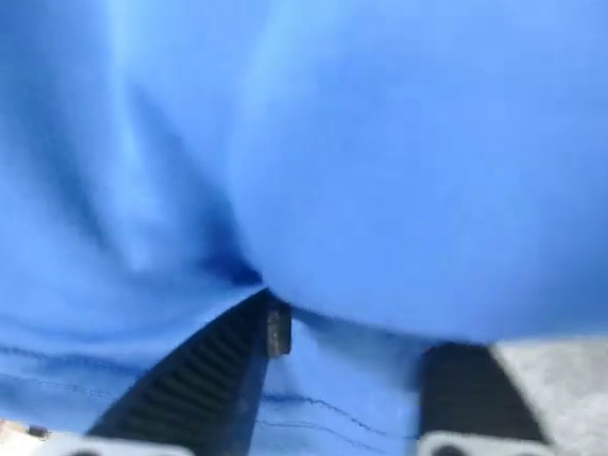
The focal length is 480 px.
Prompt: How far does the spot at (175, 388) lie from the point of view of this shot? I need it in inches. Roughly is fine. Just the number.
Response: 4

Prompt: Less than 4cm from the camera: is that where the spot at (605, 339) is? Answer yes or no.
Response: No.

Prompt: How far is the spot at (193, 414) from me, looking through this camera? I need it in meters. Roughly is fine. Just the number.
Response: 0.09

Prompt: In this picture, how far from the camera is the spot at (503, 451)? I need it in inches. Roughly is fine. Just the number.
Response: 3

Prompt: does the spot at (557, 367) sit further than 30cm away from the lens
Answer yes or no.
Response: No.

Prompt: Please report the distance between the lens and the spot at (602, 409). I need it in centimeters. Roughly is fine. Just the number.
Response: 12

